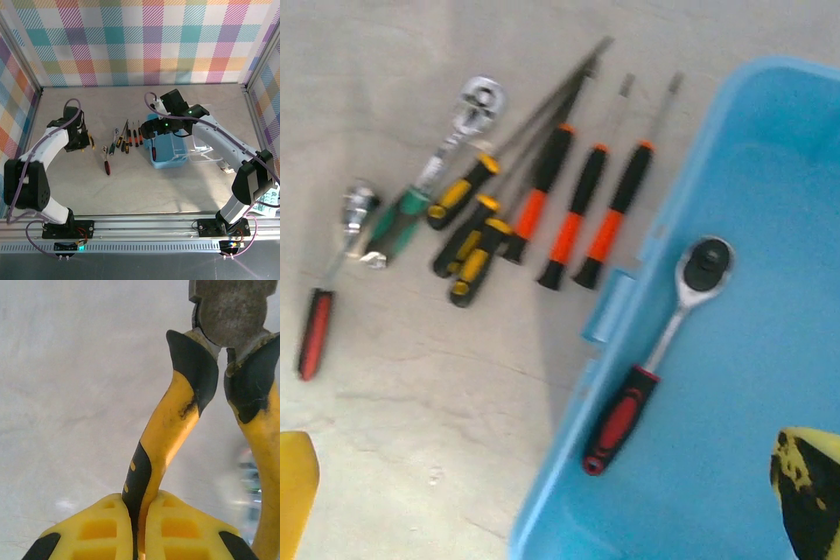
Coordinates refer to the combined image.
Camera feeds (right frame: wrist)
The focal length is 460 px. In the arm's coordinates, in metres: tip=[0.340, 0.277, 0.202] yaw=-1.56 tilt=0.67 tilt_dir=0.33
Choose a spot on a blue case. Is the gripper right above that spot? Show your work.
Blue case: pixel (797, 176)
Spot straight below the gripper: (614, 396)
Offset right in the image: about 0.107 m
Offset up in the image: about 0.121 m
Image right, in the arm's axes = (cos(yaw), sin(yaw)) = (cos(-1.56), sin(-1.56)) = (0.011, -1.000)
Image up, in the arm's axes = (-sin(yaw), cos(yaw)) = (1.000, 0.011)
Move = offset right * image right + offset up * image up = 0.107 * (0.011, -1.000) + 0.121 * (1.000, 0.011) = (0.122, -0.106) m
Target = tip + move = (0.340, 0.277) + (0.122, -0.106) = (0.462, 0.171) m
Distance to move = sqrt(0.122^2 + (-0.106)^2) = 0.162 m
Lined up (within 0.02 m)? 0.162 >= 0.02, so no
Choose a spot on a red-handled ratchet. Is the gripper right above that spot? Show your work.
Red-handled ratchet: pixel (657, 350)
Spot straight below the gripper: (614, 396)
Offset right in the image: about 0.025 m
Offset up in the image: about 0.026 m
Image right, in the arm's axes = (cos(yaw), sin(yaw)) = (cos(-1.56), sin(-1.56)) = (0.011, -1.000)
Image up, in the arm's axes = (-sin(yaw), cos(yaw)) = (1.000, 0.011)
Move = offset right * image right + offset up * image up = 0.025 * (0.011, -1.000) + 0.026 * (1.000, 0.011) = (0.026, -0.025) m
Target = tip + move = (0.340, 0.277) + (0.026, -0.025) = (0.366, 0.252) m
Distance to move = sqrt(0.026^2 + (-0.025)^2) = 0.036 m
Lined up (within 0.02 m)? 0.036 >= 0.02, so no
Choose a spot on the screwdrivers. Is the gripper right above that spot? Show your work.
Screwdrivers: pixel (578, 203)
Spot straight below the gripper: (614, 396)
Offset right in the image: about -0.018 m
Offset up in the image: about 0.116 m
Image right, in the arm's axes = (cos(yaw), sin(yaw)) = (cos(-1.56), sin(-1.56)) = (0.011, -1.000)
Image up, in the arm's axes = (-sin(yaw), cos(yaw)) = (1.000, 0.011)
Move = offset right * image right + offset up * image up = -0.018 * (0.011, -1.000) + 0.116 * (1.000, 0.011) = (0.116, 0.019) m
Target = tip + move = (0.340, 0.277) + (0.116, 0.019) = (0.456, 0.296) m
Distance to move = sqrt(0.116^2 + 0.019^2) = 0.118 m
Lined up (within 0.02 m)? 0.118 >= 0.02, so no
